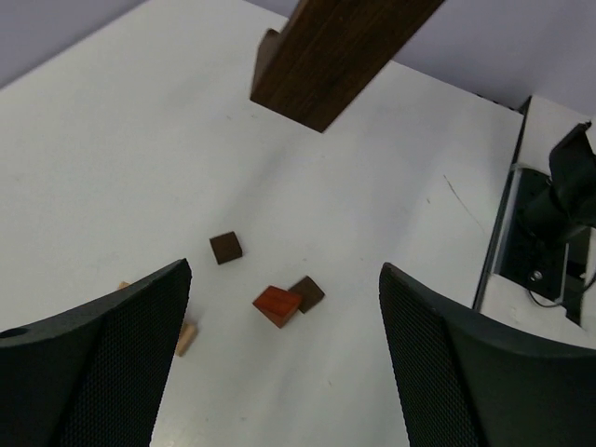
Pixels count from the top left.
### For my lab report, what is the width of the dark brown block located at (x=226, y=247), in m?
0.030 m

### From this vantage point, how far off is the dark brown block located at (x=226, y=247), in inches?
16.1 in

